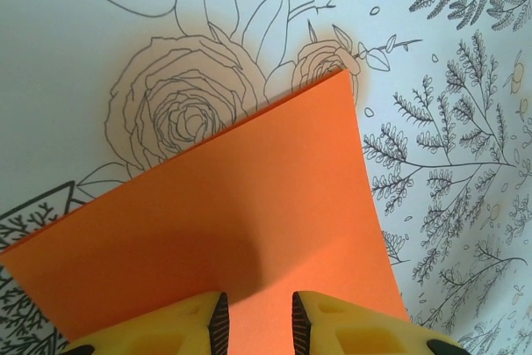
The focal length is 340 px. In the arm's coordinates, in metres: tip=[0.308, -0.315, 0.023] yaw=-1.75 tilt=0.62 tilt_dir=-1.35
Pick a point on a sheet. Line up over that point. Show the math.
Sheet: pixel (233, 206)
Where the gripper would land: (251, 298)
Offset right in the picture ~ -0.005 m
Offset up in the picture ~ 0.029 m
Picture right, in the arm's axes = (cos(yaw), sin(yaw)) = (cos(-1.75), sin(-1.75)) = (-0.178, -0.984)
Picture up, in the arm's axes = (-sin(yaw), cos(yaw)) = (0.984, -0.178)
Move = offset right * picture right + offset up * picture up = -0.005 * (-0.178, -0.984) + 0.029 * (0.984, -0.178) = (0.029, 0.000) m
New position = tip + move = (0.308, -0.315) + (0.029, 0.000) = (0.337, -0.315) m
Length of the move = sqrt(0.029**2 + 0.000**2) = 0.029 m
Lined up already (within 0.02 m)? 0.029 >= 0.02, so no
